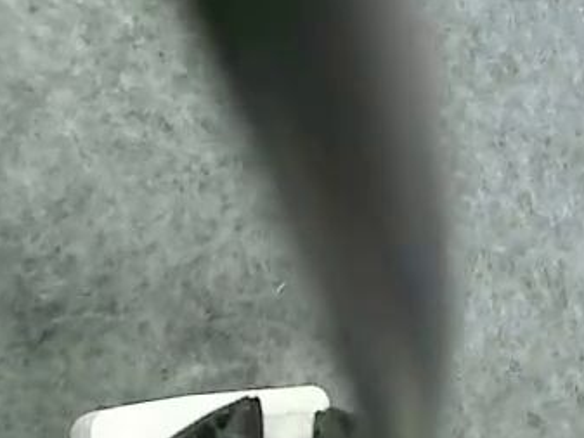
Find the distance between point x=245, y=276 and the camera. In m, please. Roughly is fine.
0.18 metres

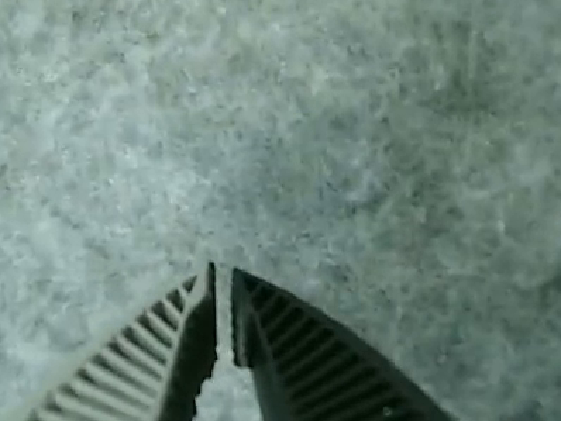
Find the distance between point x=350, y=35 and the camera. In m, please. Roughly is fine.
0.12 metres

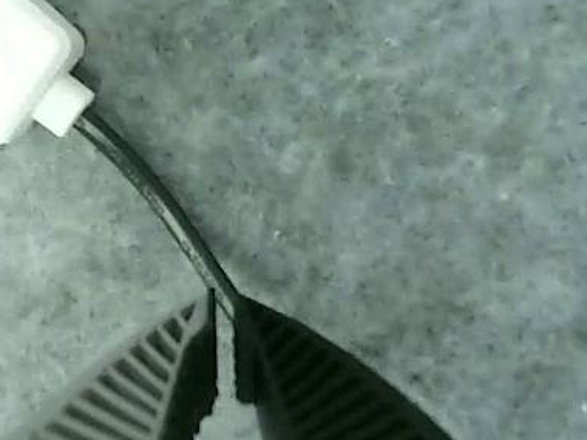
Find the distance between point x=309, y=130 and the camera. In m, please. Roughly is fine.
0.13 metres

